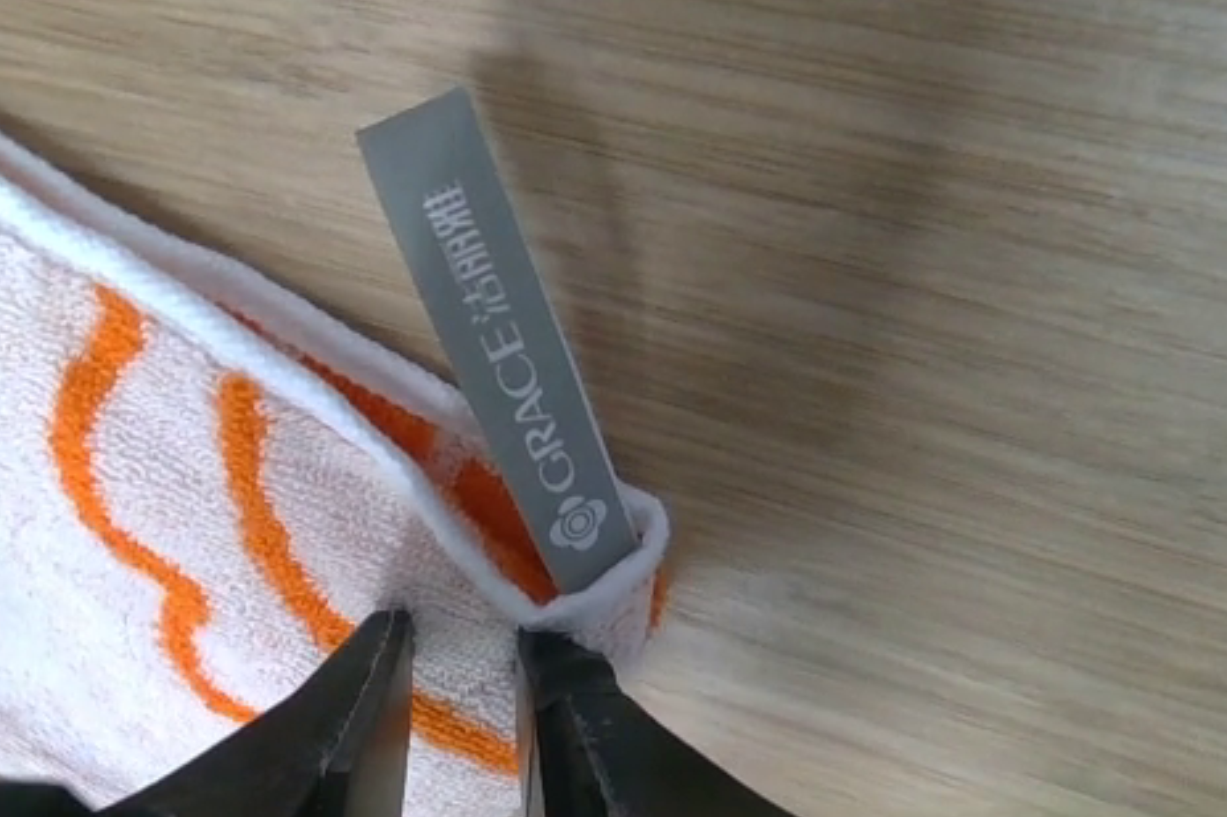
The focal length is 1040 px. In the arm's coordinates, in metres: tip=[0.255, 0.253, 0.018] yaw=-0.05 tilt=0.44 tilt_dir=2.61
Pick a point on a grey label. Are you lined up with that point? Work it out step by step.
Grey label: at (450, 212)
Where the gripper would land: (460, 634)
Error right in the image ≈ 0.001 m
Error up in the image ≈ 0.065 m
Image right, in the arm's axes = (cos(yaw), sin(yaw)) = (cos(-0.05), sin(-0.05)) = (0.999, -0.050)
Image up, in the arm's axes = (-sin(yaw), cos(yaw)) = (0.050, 0.999)
Move = error right × image right + error up × image up = 0.001 × (0.999, -0.050) + 0.065 × (0.050, 0.999) = (0.004, 0.065) m
Goal = tip + move = (0.255, 0.253) + (0.004, 0.065) = (0.259, 0.318) m
Distance to move = √(0.004² + 0.065²) = 0.065 m
Lined up (within 0.02 m)? 0.065 ≥ 0.02, so no
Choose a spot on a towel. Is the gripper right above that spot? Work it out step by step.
Towel: at (56, 477)
Where the gripper would land: (460, 634)
Error right in the image ≈ -0.066 m
Error up in the image ≈ 0.012 m
Image right, in the arm's axes = (cos(yaw), sin(yaw)) = (cos(-0.05), sin(-0.05)) = (0.999, -0.050)
Image up, in the arm's axes = (-sin(yaw), cos(yaw)) = (0.050, 0.999)
Move = error right × image right + error up × image up = -0.066 × (0.999, -0.050) + 0.012 × (0.050, 0.999) = (-0.065, 0.015) m
Goal = tip + move = (0.255, 0.253) + (-0.065, 0.015) = (0.190, 0.268) m
Distance to move = √((-0.065)² + 0.015²) = 0.067 m
Lined up (within 0.02 m)? 0.067 ≥ 0.02, so no
